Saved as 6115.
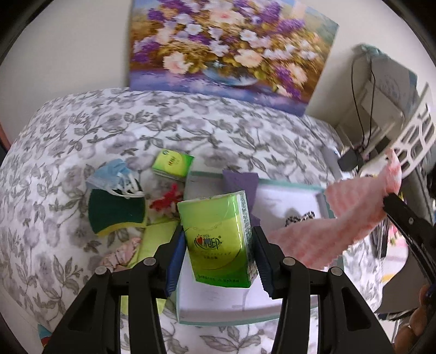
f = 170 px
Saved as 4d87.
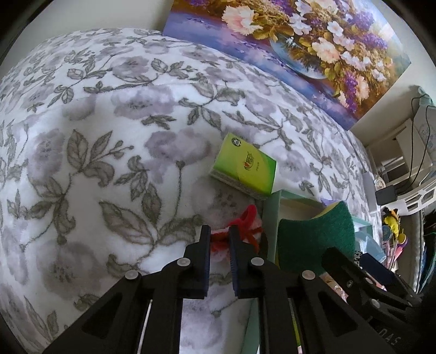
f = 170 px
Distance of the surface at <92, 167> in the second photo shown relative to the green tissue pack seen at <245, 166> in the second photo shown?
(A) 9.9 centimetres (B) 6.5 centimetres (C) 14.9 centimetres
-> C
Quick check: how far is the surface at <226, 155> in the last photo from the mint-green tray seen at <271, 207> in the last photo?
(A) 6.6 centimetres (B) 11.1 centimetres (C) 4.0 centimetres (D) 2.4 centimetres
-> A
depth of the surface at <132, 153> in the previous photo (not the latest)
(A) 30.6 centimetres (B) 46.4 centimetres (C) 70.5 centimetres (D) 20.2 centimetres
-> A
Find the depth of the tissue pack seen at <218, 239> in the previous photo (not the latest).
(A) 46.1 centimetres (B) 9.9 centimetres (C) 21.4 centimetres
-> B
